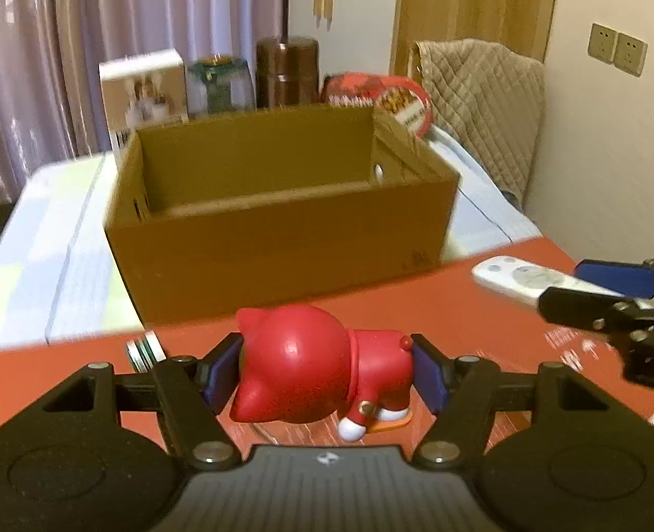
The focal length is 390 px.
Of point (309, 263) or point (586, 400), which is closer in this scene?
point (586, 400)

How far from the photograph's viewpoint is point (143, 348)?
31.0 cm

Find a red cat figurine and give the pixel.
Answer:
[317,371]

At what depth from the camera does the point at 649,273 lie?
0.496 feet

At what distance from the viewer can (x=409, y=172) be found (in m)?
0.448

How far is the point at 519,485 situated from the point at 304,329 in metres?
0.086

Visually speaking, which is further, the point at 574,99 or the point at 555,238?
the point at 555,238

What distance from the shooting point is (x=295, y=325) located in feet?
0.410

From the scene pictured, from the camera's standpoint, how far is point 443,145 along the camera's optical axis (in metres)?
0.697

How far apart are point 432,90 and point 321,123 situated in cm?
36.3

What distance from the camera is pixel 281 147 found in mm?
500

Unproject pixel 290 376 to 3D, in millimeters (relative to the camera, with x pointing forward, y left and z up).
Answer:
(118, 11, -35)

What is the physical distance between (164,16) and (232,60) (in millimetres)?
894

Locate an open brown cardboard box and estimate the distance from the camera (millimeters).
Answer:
(286, 228), 329 millimeters

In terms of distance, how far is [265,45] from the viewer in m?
0.548

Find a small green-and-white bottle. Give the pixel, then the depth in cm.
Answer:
(143, 355), 30.7 cm

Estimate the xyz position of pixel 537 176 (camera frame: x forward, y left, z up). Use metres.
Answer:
(0.994, -0.617, 0.255)

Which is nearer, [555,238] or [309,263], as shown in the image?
[309,263]

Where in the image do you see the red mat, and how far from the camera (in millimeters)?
(441,311), 399 millimeters

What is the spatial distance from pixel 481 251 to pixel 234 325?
31.9cm

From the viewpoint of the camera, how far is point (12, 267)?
0.397 m
